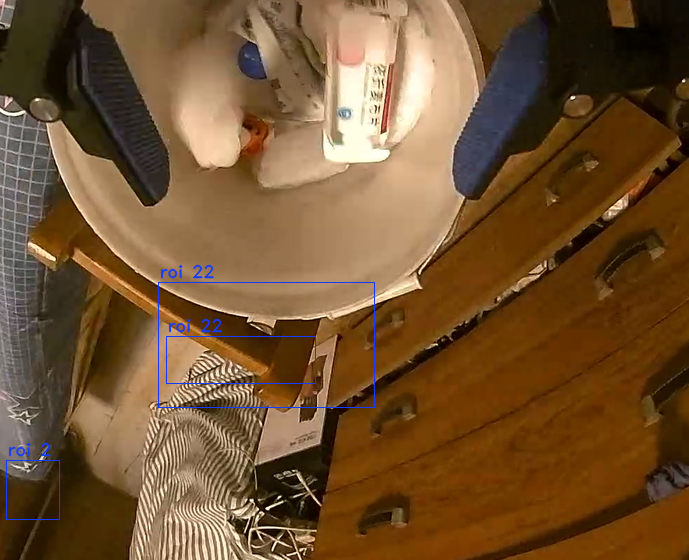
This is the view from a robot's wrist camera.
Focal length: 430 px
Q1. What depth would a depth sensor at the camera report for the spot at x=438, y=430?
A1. 55.2 cm

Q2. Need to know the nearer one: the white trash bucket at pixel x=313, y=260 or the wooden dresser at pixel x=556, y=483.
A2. The white trash bucket

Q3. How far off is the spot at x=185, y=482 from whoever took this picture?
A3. 100.4 cm

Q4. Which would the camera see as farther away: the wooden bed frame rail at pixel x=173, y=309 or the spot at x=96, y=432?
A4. The spot at x=96, y=432

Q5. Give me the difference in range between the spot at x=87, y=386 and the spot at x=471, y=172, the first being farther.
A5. 126.2 cm

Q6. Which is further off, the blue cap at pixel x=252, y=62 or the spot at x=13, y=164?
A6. The blue cap at pixel x=252, y=62

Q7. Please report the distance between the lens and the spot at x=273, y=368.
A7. 31.9 cm

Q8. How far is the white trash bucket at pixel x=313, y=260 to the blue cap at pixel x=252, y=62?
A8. 17.6 cm

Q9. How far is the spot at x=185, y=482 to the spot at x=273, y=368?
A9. 91.2 cm

